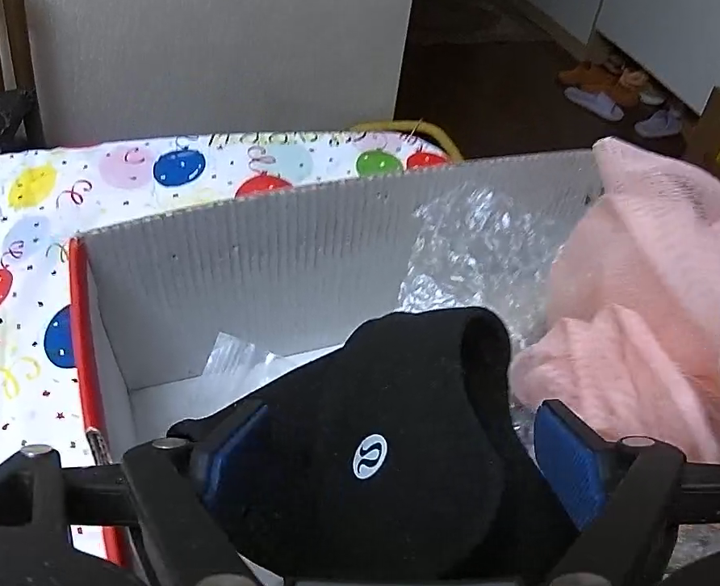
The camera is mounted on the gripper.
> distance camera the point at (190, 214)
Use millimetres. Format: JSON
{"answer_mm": 228}
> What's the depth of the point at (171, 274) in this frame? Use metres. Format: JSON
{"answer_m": 0.24}
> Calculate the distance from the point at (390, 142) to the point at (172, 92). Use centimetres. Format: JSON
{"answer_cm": 80}
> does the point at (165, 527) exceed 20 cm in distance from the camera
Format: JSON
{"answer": false}
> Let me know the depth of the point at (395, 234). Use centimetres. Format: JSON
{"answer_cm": 28}
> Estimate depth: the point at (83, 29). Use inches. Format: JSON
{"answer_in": 37}
